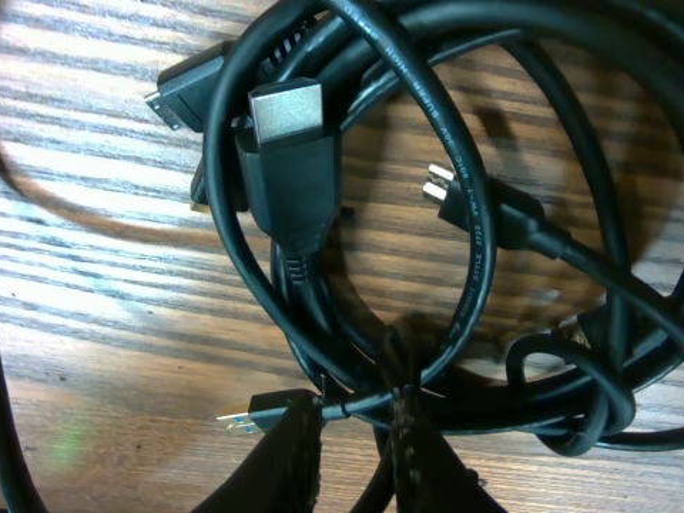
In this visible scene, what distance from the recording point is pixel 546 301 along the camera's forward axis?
140 millimetres

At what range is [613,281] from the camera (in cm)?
10.2

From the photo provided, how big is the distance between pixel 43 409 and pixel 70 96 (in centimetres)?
13.0

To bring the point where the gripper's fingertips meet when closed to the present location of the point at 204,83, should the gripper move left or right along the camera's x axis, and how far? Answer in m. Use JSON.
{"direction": "left", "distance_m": 0.033}

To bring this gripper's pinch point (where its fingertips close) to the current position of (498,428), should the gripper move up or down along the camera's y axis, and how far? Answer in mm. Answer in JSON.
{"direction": "down", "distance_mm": 20}

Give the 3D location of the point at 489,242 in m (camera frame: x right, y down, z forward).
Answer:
(0.031, -0.003, 0.095)

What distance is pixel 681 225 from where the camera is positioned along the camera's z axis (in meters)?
0.124

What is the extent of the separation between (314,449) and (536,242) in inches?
2.52

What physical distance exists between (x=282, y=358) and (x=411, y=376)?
53 mm

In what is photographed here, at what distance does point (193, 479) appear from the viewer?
202 mm

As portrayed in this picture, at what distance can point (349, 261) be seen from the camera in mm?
138

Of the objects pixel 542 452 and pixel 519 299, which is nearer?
pixel 519 299

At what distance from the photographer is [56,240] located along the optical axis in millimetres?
143

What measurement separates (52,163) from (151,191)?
0.090 feet

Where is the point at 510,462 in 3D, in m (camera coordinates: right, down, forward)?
(0.068, 0.083, 0.181)

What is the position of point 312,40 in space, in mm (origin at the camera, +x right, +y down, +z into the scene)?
(-5, -40, 86)

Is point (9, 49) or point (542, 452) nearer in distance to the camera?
point (9, 49)

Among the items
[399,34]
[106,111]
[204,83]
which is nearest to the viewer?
[399,34]

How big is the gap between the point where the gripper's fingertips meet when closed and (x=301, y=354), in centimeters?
5.0

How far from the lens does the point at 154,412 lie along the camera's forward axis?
0.594 ft

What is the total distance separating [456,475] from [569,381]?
0.093 meters

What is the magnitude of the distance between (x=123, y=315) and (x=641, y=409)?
0.185m

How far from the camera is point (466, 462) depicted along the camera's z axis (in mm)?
183

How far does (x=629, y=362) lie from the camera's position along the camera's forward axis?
0.417 ft

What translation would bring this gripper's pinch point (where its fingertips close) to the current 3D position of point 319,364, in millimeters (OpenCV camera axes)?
(-9, -3, 36)

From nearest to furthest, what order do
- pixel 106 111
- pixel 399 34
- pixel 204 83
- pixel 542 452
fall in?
pixel 399 34 < pixel 204 83 < pixel 106 111 < pixel 542 452
